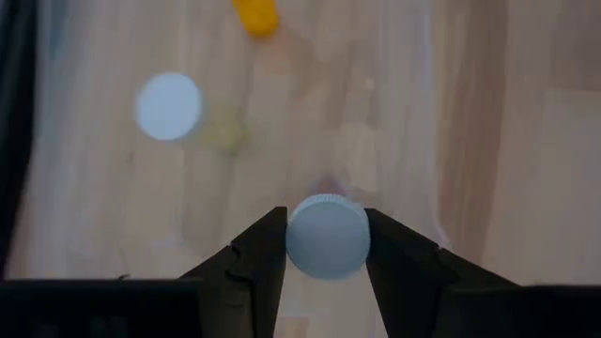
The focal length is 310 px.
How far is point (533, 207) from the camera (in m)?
0.163
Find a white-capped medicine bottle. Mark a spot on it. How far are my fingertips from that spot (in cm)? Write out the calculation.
Where the fingertips would meet: pixel (331, 225), depth ≈ 11.0 cm
White-capped medicine bottle: pixel (328, 238), depth ≈ 8.9 cm
Forward = object depth - fingertip depth = 8.9 - 11.0 = -2.1 cm
Right of the fingertips ≈ -0.3 cm
Down from the fingertips ≈ 0.0 cm
Distance = √(forward² + right² + down²) = √((-2.1)² + (-0.3)² + 0.0²) = 2.1 cm
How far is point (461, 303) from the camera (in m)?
0.052
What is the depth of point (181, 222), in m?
0.176
